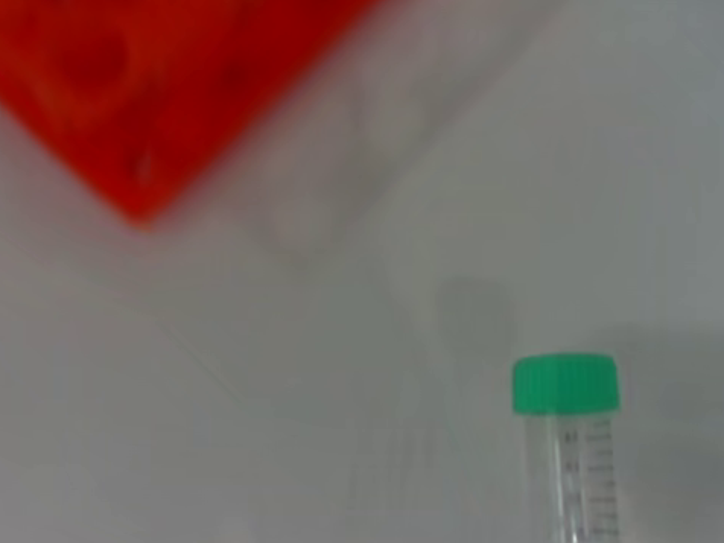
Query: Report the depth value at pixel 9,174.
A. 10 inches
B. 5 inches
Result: A
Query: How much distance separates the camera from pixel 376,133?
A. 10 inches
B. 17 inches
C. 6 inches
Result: A
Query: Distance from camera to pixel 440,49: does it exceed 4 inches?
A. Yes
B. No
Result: A
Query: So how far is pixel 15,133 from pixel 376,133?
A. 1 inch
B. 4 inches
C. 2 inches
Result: B
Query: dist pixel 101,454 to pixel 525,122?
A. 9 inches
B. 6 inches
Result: B
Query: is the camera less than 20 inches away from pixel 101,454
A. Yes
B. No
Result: A
